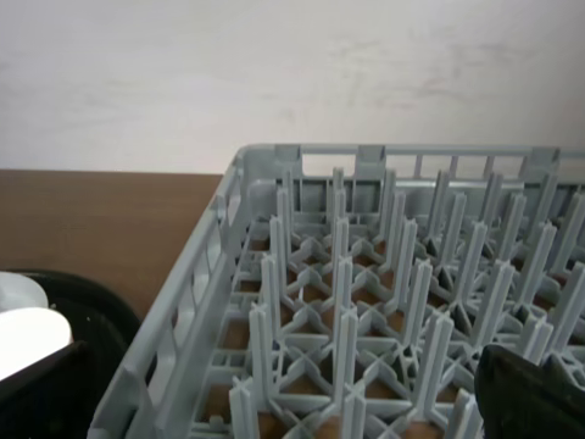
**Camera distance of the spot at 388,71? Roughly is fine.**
552 mm

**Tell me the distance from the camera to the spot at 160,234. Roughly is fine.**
491 mm

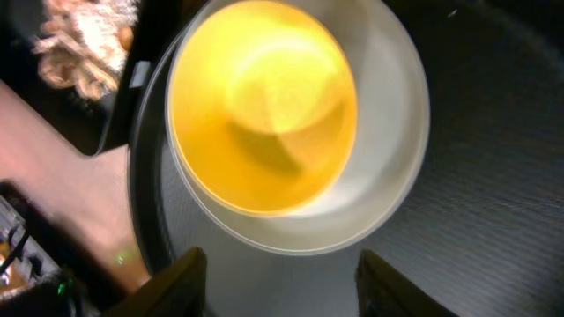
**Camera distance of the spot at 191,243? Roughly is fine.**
271 mm

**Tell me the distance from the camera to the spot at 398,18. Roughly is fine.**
166 mm

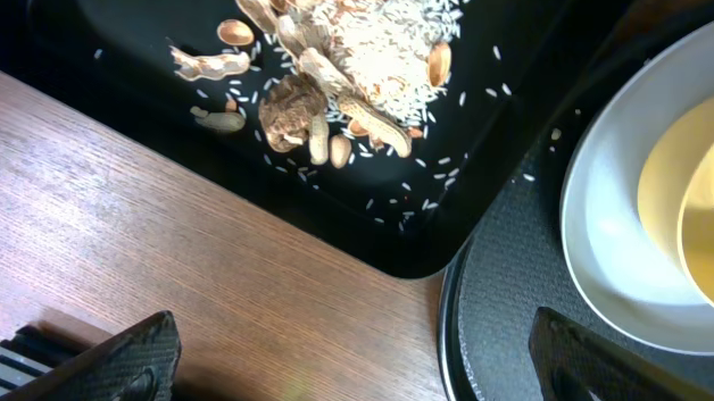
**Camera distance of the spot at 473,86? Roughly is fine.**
197 mm

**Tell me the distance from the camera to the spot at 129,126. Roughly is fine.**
180 mm

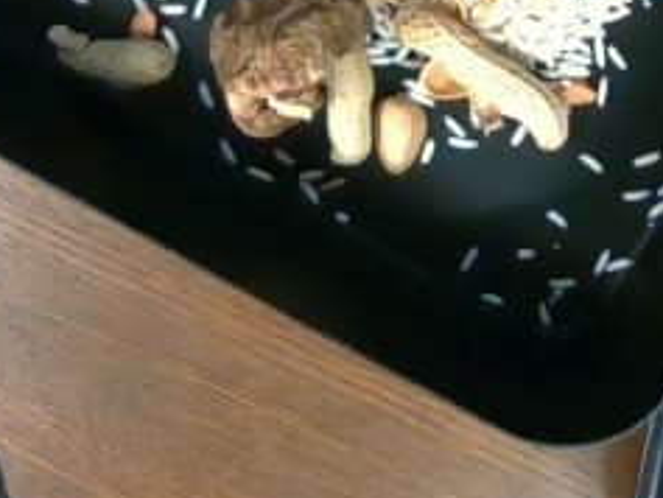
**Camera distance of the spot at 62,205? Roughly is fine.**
242 mm

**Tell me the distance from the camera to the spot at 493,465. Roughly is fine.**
244 mm

